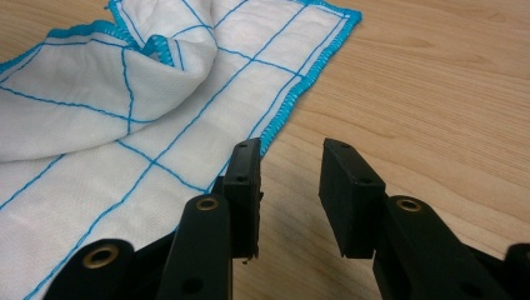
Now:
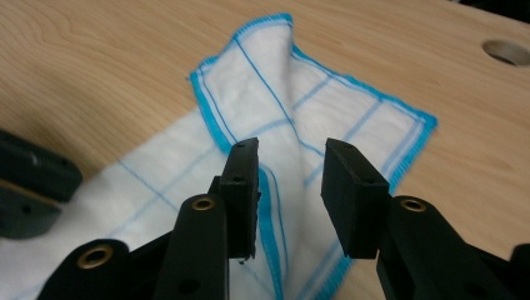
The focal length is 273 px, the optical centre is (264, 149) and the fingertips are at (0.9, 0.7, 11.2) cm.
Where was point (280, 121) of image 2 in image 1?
[194, 26]
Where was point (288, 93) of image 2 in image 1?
[208, 7]
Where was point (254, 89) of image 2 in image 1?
[166, 0]
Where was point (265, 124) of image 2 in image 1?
[178, 31]
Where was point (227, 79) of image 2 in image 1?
out of view
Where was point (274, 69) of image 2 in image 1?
out of view
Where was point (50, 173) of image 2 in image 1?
out of view
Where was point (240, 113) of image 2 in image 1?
[154, 25]
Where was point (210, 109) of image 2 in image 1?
[128, 29]
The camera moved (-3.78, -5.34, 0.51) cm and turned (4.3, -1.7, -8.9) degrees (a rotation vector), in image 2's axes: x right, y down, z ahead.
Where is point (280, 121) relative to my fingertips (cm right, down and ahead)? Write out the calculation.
Match in image 1: (194, 26)
Lens distortion: small
With the camera's turn undone = (194, 26) rotated by (-4.3, 1.7, 8.9) degrees = (222, 42)
Disparity in y = 42 - 121 = -79 px
Pixels from centre = 42 - 149 = -107 px
Depth = (focal length × move down - pixels from centre × move ahead) / disparity = (273 × (-5.34) - (-107) × 0.51) / (-79) = (-1457.82 - (-54.57)) / (-79) = -1403.25 / (-79) = 17.8 cm
Right of the camera = (x - centre x) × depth / focal length = (280 - 264) × 17.8 / 273 = 1.0 cm
Down from the camera = (y - centre y) × depth / focal length = (121 - 149) × 17.8 / 273 = -1.8 cm
Offset = (right, down, depth) - fingertips = (1.0, -1.8, 17.8) - (0.9, 0.7, 11.2) = (0.1, -2.5, 6.6) cm
Between the fingers? no
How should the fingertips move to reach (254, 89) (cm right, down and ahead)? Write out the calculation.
Match in image 1: (166, 0)
Lens distortion: small
With the camera's turn undone = (166, 0) rotated by (-4.3, 1.7, 8.9) degrees = (200, 15)
Disparity in y = 15 - 89 = -74 px
Pixels from centre = 15 - 149 = -134 px
Depth = (focal length × move down - pixels from centre × move ahead) / disparity = (273 × (-5.34) - (-134) × 0.51) / (-74) = (-1457.82 - (-68.34)) / (-74) = -1389.48 / (-74) = 18.8 cm
Right of the camera = (x - centre x) × depth / focal length = (254 - 264) × 18.8 / 273 = -0.7 cm
Down from the camera = (y - centre y) × depth / focal length = (89 - 149) × 18.8 / 273 = -4.1 cm
Offset = (right, down, depth) - fingertips = (-0.7, -4.1, 18.8) - (0.9, 0.7, 11.2) = (-1.6, -4.8, 7.6) cm
Between the fingers? no
